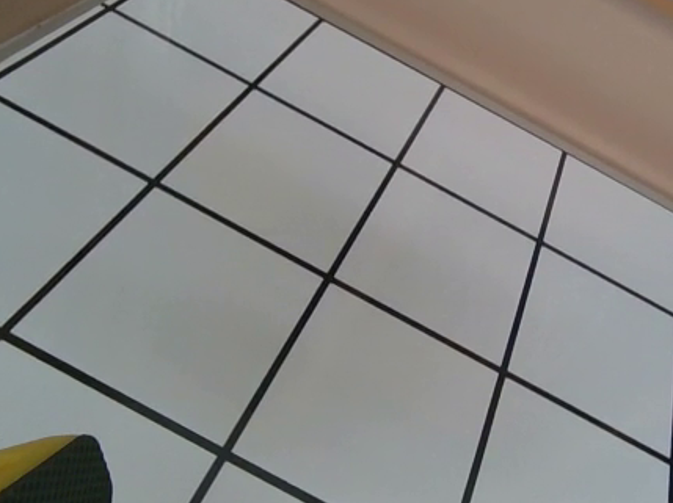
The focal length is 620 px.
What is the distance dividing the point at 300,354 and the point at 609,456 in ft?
0.525

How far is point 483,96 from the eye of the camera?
450mm

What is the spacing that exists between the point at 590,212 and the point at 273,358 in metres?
0.243

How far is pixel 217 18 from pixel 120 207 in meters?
0.172

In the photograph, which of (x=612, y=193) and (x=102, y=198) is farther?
(x=612, y=193)

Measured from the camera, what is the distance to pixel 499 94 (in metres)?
0.457

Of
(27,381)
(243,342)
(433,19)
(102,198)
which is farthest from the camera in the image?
(433,19)

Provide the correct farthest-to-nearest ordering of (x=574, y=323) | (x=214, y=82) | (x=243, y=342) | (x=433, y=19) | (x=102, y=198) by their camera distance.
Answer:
(x=433, y=19) > (x=214, y=82) > (x=574, y=323) > (x=102, y=198) > (x=243, y=342)

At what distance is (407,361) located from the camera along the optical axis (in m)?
0.297

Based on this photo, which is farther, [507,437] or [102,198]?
[102,198]

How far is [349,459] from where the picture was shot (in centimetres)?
26.2

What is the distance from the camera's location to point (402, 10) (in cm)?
45.5

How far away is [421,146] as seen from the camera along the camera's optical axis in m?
0.394

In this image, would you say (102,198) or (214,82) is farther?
(214,82)

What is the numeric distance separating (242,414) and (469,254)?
0.520 ft

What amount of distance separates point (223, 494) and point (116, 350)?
74mm

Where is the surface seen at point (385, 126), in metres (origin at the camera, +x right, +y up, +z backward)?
(0.032, 0.080, -0.396)

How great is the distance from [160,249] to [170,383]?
67mm

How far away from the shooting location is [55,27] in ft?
1.212

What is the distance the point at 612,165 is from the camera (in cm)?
44.4

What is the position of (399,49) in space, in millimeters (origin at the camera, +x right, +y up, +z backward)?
(47, 150, -455)

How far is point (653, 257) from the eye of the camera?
0.392 m

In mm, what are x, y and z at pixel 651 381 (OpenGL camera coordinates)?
(175, -72, -329)
